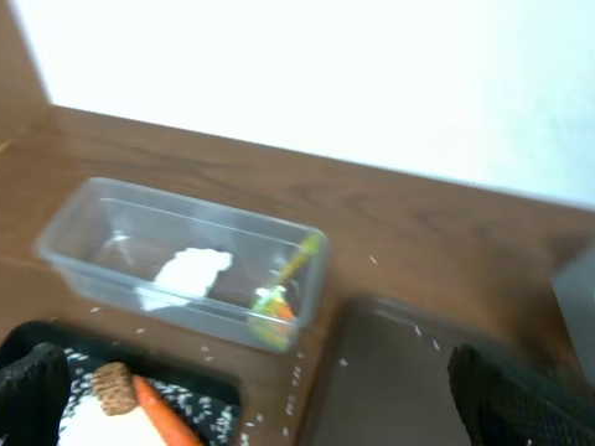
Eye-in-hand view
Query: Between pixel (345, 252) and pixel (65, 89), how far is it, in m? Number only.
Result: 0.604
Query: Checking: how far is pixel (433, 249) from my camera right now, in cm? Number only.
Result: 61.0
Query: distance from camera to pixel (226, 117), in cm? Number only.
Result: 70.8
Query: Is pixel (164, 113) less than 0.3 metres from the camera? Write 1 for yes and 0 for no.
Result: 0
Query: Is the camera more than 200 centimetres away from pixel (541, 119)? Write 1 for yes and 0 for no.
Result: 0
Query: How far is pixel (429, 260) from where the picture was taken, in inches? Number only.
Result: 23.4
